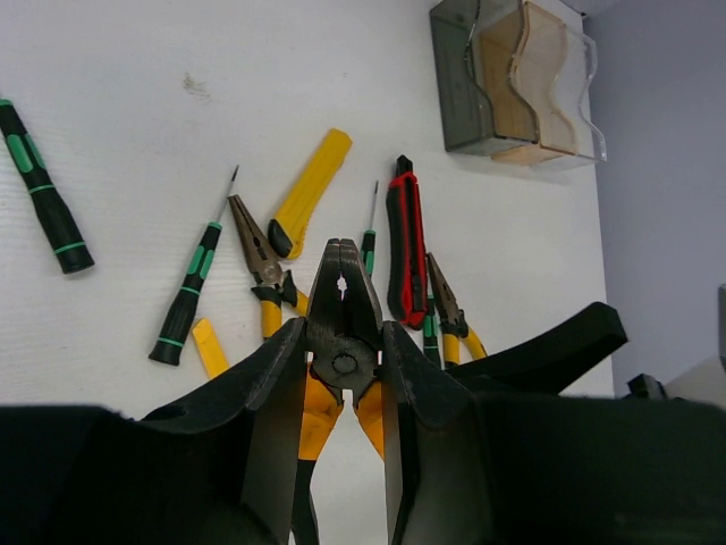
is the pliers seen at (343,290) nearer to camera compared to the spot at pixel (272,186)
Reply YES or NO.
YES
is the spot at pixel (320,58) nearer to camera compared to the table seen at (126,80)
Reply YES or NO.
NO
is the spot at pixel (171,41) nearer to camera compared to the spot at pixel (521,363)
Reply YES or NO.
NO
is the spot at pixel (99,105) nearer to camera compared to the spot at pixel (692,191)
Reply YES or NO.
YES
I want to know how far the spot at pixel (521,363) is from the table seen at (126,80). Answer in centimeters. Number only.
28.7
